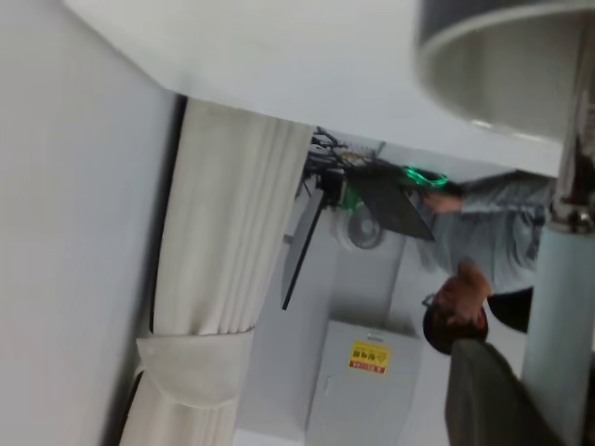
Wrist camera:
**Question:** Am I right that the spot at pixel (191, 423) is closer to the camera than the person located at (465, 308), or not?
**Answer:** Yes

**Question:** Kindly provide the distance between the person located at (465, 308) and the spot at pixel (151, 338). Reply in plain English.
**Answer:** About 1.19 metres apart.

**Question:** For this image, is the camera closer to the spot at pixel (80, 155) or not, when compared with the spot at pixel (422, 170)?
**Answer:** Yes

**Question:** Could you check if the spot at pixel (299, 405) is closer to the camera than 6 metres?
**Answer:** Yes

**Question:** how far is it the spot at pixel (299, 405) to the spot at pixel (341, 336)
Reply in plain English.
**Answer:** About 0.51 metres apart.

